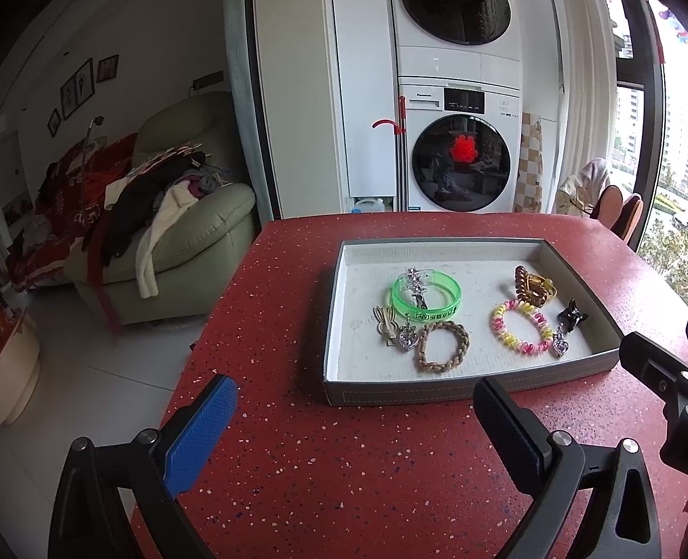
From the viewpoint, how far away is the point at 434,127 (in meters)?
1.098

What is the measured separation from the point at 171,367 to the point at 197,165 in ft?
2.780

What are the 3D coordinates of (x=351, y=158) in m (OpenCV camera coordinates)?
(0.033, -0.586, 1.284)

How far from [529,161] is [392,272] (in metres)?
1.343

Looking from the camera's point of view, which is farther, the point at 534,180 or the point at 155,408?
the point at 534,180

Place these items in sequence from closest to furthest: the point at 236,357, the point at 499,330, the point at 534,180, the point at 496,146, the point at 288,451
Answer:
the point at 288,451 < the point at 499,330 < the point at 236,357 < the point at 496,146 < the point at 534,180

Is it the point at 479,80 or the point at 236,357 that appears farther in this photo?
the point at 479,80

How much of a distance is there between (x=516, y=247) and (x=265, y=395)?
356 millimetres

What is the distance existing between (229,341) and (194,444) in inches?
9.01

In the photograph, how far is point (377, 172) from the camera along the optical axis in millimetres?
1307

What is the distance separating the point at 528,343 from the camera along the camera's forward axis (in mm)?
226

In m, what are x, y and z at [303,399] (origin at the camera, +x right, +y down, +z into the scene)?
(-0.034, 0.098, 0.216)

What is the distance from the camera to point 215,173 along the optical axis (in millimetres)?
1055

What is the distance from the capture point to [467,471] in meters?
0.147

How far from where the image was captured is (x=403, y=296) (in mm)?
287

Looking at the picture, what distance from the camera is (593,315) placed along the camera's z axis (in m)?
0.220

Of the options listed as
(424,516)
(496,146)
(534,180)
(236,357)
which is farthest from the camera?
(534,180)

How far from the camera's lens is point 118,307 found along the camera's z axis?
926 mm

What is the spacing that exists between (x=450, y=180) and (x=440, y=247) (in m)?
1.055

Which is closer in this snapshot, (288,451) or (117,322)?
(288,451)

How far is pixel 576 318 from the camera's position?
22.4 cm

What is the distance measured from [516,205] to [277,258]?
1.403 metres

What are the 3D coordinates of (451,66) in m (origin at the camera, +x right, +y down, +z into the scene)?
(0.456, -0.947, 0.914)
